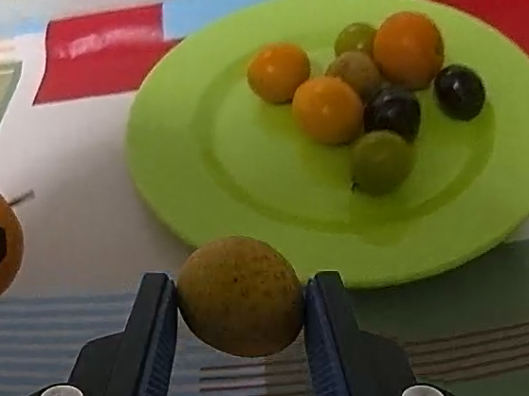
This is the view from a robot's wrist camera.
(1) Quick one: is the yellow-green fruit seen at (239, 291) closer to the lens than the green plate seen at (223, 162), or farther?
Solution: Closer.
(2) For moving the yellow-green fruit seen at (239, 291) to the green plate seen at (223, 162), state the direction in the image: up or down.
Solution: Up.
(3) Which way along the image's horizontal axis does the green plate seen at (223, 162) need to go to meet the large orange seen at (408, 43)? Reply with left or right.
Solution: Right.
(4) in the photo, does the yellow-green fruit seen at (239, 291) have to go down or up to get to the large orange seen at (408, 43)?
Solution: Up.
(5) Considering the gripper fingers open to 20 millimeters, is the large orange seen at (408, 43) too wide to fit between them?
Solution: Yes.
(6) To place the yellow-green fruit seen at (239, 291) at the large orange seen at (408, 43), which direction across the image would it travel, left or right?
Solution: Right.
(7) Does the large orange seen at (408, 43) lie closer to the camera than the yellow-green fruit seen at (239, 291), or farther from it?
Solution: Farther.
